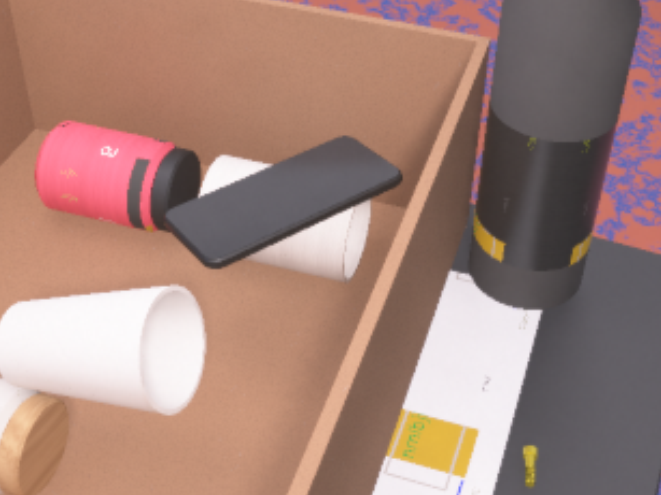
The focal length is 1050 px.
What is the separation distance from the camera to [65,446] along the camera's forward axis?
671mm

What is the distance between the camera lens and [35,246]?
82.7cm

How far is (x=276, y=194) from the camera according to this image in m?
0.705

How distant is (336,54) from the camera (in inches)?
31.10

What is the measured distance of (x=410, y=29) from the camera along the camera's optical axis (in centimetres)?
75.6

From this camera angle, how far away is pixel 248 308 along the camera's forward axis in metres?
0.779

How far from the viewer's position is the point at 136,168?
0.794 metres

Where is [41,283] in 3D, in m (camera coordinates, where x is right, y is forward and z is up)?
(-0.215, 0.797, -0.026)

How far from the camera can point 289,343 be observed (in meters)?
0.754

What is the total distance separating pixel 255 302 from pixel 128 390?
21.1cm

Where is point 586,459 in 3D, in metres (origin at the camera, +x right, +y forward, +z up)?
(0.166, 0.684, -0.138)

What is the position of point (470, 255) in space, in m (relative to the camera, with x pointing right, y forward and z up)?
(0.107, 0.805, -0.006)

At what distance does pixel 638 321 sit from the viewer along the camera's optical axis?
30.57 inches
